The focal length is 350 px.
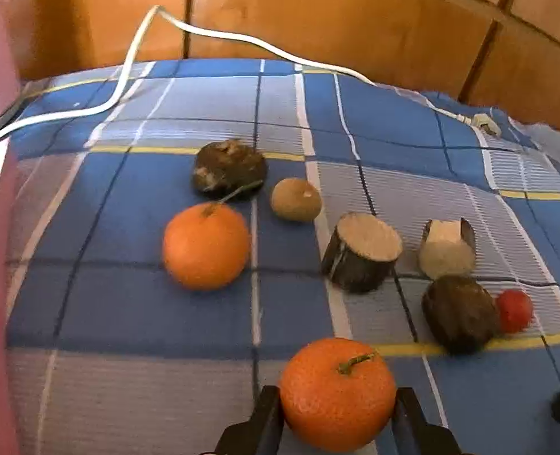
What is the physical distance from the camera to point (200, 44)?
403mm

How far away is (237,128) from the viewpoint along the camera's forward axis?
28.0 cm

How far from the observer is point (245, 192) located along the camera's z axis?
21.2cm

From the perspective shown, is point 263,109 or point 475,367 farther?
point 263,109

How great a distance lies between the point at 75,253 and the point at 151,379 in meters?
0.088

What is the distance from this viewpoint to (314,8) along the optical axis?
0.377 meters

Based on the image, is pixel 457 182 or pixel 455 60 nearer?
pixel 457 182

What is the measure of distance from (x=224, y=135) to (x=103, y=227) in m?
0.123

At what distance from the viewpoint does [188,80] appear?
1.142ft

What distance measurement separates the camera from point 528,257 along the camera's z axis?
0.712 ft

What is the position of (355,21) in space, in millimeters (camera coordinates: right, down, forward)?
(82, -269, 388)

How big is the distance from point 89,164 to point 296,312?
184 millimetres

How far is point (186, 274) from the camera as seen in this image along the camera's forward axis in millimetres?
150

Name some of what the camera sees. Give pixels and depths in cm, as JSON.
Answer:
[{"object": "short green stem", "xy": [347, 367], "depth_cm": 9.6}, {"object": "blue checked bedsheet", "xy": [139, 406], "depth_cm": 11.8}, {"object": "small red tomato", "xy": [514, 309], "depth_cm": 15.4}, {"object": "dark brown wrinkled fruit", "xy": [459, 314], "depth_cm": 14.4}]

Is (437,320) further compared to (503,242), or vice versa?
(503,242)

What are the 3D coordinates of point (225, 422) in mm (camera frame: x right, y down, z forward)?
(-23, 72, 117)

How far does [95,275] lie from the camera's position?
0.530 feet

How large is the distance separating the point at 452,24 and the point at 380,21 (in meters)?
0.100
